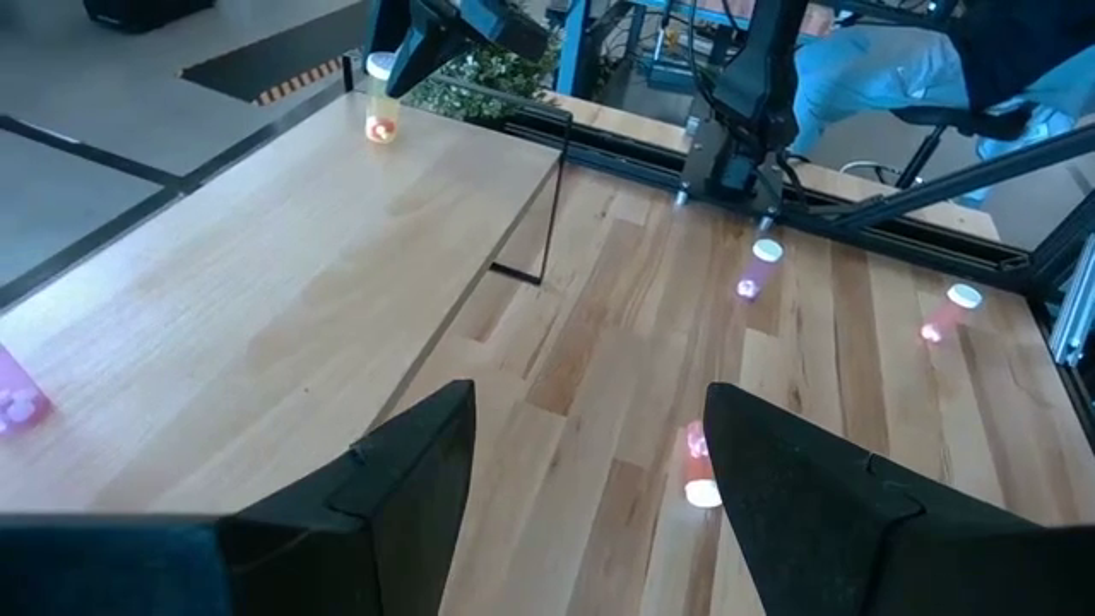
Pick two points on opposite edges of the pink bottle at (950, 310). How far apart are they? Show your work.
Physical size: about 6.8 cm
Opposite edges: (923, 338), (973, 288)
Size in pixels = sqrt((973 - 923)^2 + (338 - 288)^2) = 71 px
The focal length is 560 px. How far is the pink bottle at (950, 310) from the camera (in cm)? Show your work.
Distance = focal length * physical size / size in pixels = 560 * 6.8 / 71 = 53.6 cm
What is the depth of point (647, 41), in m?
2.582
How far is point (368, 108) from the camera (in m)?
0.464
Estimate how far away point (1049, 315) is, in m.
0.615
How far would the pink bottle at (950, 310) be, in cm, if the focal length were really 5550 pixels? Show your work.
Distance = focal length * physical size / size in pixels = 5550 * 6.8 / 71 = 531.5 cm
